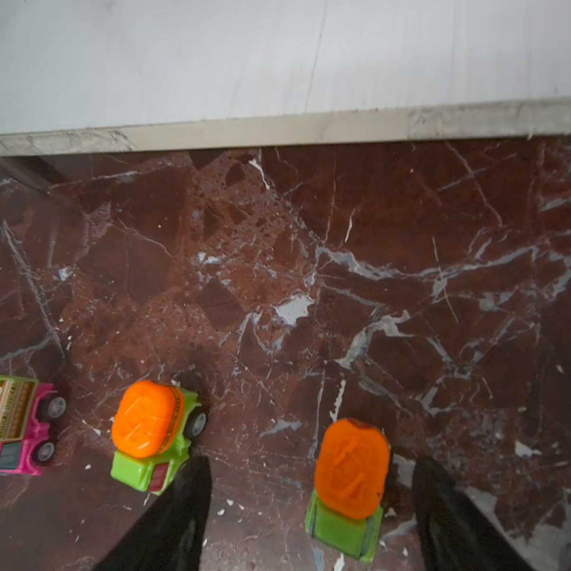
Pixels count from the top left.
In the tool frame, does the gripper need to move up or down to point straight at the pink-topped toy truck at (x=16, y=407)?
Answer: down
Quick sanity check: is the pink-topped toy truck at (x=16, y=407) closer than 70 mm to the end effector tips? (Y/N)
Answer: N
